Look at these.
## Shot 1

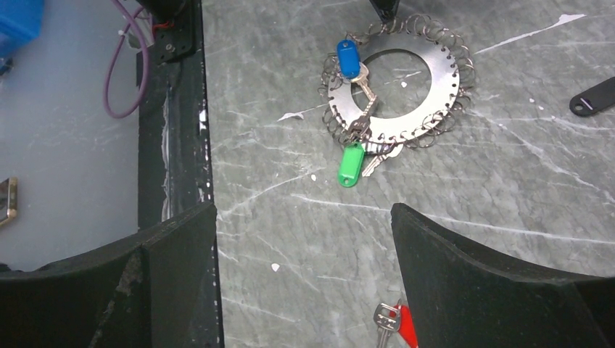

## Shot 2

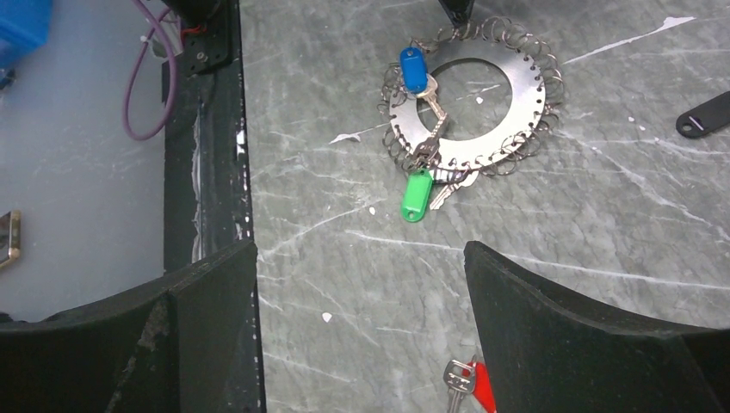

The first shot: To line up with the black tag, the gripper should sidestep right.
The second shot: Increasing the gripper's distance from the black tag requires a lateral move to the left.
